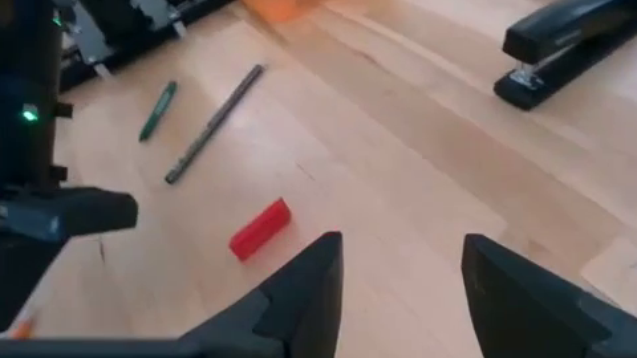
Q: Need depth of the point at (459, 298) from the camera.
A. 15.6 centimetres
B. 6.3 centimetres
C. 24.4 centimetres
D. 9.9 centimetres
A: C. 24.4 centimetres
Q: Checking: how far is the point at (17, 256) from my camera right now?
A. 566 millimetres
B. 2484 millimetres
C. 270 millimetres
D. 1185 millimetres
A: C. 270 millimetres
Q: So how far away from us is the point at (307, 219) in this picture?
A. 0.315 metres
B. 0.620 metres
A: A. 0.315 metres
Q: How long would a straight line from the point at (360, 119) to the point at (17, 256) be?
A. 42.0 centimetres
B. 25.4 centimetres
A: B. 25.4 centimetres
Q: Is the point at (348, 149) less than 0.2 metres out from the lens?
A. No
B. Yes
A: A. No
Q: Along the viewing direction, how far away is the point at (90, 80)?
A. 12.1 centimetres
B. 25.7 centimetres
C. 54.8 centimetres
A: C. 54.8 centimetres
